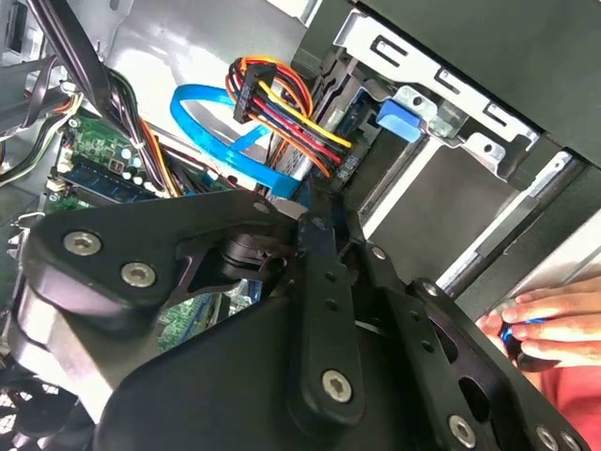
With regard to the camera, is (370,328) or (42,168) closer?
(370,328)

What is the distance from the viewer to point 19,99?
0.700 feet

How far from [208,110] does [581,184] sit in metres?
0.248

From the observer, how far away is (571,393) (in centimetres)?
52.4

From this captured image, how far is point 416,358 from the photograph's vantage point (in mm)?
79

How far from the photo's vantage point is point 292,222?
0.116 meters

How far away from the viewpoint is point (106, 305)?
65 mm

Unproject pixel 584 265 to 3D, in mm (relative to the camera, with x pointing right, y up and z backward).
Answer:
(293, -43, -377)

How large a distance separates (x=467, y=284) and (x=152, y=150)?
19.6 centimetres

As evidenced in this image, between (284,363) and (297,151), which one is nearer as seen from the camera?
(284,363)

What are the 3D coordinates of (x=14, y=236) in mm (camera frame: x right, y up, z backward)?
(-231, -10, -299)

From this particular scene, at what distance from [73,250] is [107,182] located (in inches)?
9.85

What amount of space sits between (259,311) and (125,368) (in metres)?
0.028

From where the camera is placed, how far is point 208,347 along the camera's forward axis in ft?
0.223

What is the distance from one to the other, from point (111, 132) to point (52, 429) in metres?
0.247

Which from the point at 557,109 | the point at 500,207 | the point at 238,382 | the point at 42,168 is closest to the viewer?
the point at 238,382

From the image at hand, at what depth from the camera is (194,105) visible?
0.293 m

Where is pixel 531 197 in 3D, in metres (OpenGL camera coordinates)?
(0.093, 0.010, -0.147)

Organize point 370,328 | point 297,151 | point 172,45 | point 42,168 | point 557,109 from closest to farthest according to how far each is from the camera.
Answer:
point 370,328, point 557,109, point 297,151, point 172,45, point 42,168

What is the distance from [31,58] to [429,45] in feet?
0.909

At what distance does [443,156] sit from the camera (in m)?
0.249

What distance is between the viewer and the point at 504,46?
11.4 centimetres

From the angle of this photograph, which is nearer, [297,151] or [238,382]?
[238,382]
